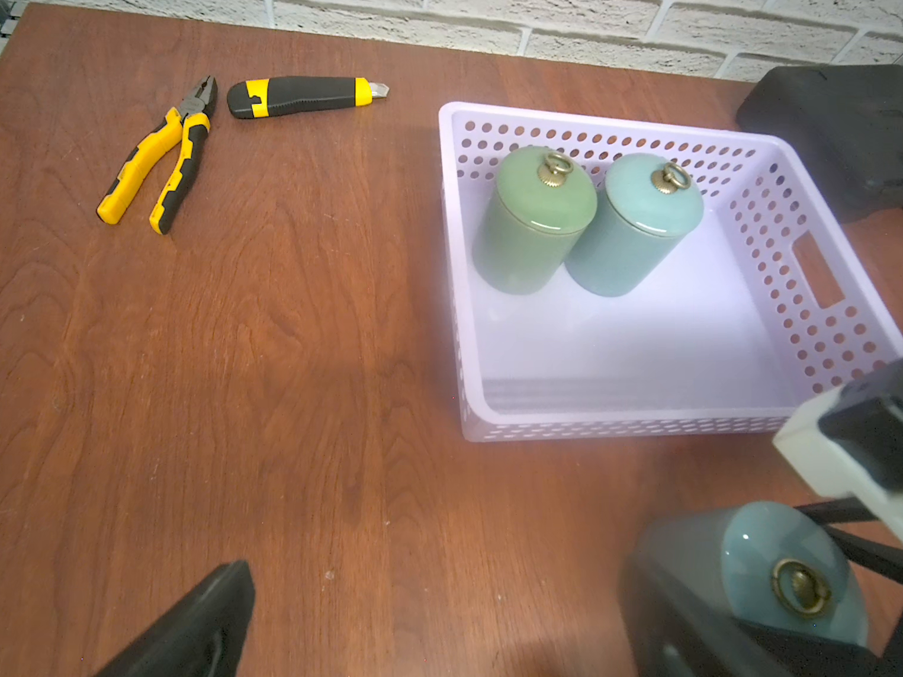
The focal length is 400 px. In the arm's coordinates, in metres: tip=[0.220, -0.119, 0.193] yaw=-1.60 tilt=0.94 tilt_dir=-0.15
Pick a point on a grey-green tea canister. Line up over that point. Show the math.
Grey-green tea canister: at (651, 205)
Spot straight below the gripper: (393, 563)
Offset right in the picture ≈ 0.177 m
Offset up in the picture ≈ 0.227 m
Picture right, in the arm's axes = (cos(yaw), sin(yaw)) = (cos(-1.60), sin(-1.60)) = (-0.029, -1.000)
Picture up, in the arm's axes = (-sin(yaw), cos(yaw)) = (1.000, -0.029)
Move = offset right · picture right + offset up · picture up = 0.177 · (-0.029, -1.000) + 0.227 · (1.000, -0.029) = (0.222, -0.184) m
New position = tip + move = (0.220, -0.119) + (0.222, -0.184) = (0.442, -0.303) m
Distance to move = √(0.222² + (-0.184)²) = 0.288 m
Lined up to begin with (within 0.02 m)? 0.288 ≥ 0.02, so no
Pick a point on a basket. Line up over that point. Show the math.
Basket: at (726, 340)
Spot straight below the gripper: (393, 563)
Offset right in the picture ≈ 0.300 m
Offset up in the picture ≈ 0.173 m
Picture right, in the arm's axes = (cos(yaw), sin(yaw)) = (cos(-1.60), sin(-1.60)) = (-0.029, -1.000)
Picture up, in the arm's axes = (-sin(yaw), cos(yaw)) = (1.000, -0.029)
Move = offset right · picture right + offset up · picture up = 0.300 · (-0.029, -1.000) + 0.173 · (1.000, -0.029) = (0.164, -0.305) m
New position = tip + move = (0.220, -0.119) + (0.164, -0.305) = (0.384, -0.424) m
Distance to move = √(0.164² + (-0.305)²) = 0.346 m
Lined up to begin with (within 0.02 m)? 0.346 ≥ 0.02, so no
